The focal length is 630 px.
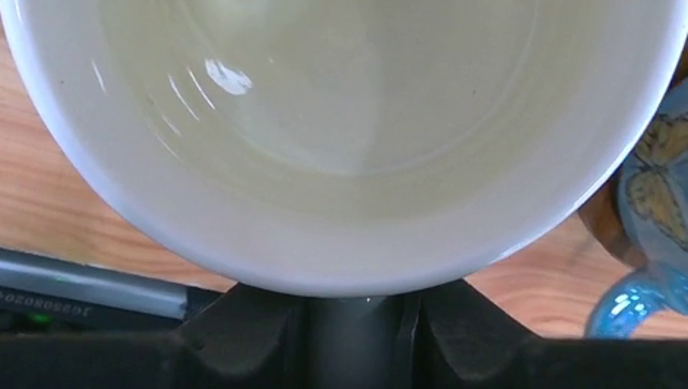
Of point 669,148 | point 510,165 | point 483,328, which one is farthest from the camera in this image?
point 669,148

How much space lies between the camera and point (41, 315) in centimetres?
22.6

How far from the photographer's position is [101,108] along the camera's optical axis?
3.94 inches

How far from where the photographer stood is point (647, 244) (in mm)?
202

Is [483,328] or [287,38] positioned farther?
[287,38]

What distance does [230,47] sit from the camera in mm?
133

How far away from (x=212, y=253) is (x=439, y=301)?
0.034 metres

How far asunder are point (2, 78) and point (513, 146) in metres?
0.158

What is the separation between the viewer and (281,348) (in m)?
0.077

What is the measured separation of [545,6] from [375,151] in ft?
0.140

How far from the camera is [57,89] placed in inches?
3.67

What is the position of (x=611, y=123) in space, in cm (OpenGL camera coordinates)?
(4.1, 1.1, -9.4)

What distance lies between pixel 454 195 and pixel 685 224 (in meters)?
0.108

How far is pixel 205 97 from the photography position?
127mm

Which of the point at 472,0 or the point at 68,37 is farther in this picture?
the point at 472,0

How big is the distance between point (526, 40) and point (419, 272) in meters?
0.052

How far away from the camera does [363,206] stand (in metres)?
0.111

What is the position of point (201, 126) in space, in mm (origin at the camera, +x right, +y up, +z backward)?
(-27, 13, -121)

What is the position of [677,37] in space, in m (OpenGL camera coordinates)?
(0.049, 0.023, -0.089)

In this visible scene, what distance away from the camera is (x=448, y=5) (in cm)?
12.9

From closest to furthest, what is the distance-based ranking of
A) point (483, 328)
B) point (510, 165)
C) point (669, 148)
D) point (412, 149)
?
point (483, 328) → point (510, 165) → point (412, 149) → point (669, 148)

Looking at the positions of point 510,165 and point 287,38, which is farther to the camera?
point 287,38

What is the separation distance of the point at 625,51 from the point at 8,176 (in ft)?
0.614
